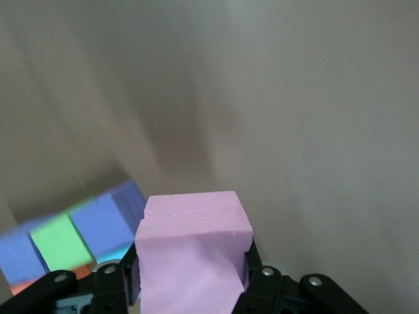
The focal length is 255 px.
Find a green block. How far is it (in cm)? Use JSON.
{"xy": [61, 243], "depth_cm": 29.6}
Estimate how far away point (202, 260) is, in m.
0.13
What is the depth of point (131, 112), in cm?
31.0
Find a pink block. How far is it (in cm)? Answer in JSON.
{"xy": [193, 251], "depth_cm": 13.0}
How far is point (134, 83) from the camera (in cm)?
30.2
